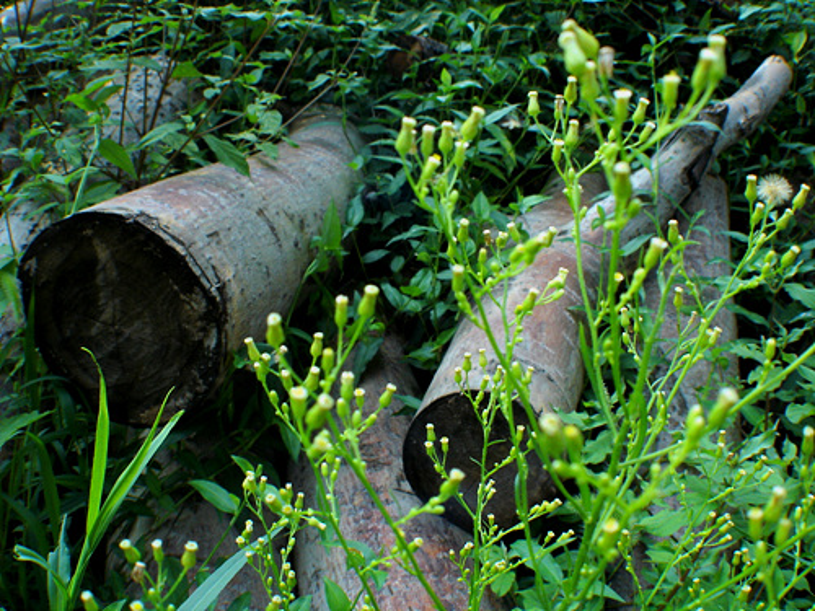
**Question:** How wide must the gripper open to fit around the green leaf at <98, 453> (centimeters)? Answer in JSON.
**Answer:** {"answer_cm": 1.3}

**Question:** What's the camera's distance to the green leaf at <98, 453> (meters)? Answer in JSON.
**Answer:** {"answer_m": 0.824}

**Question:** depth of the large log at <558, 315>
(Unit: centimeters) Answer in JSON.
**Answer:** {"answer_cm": 109.3}

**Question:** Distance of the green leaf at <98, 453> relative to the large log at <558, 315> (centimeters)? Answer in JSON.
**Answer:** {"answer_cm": 59.8}

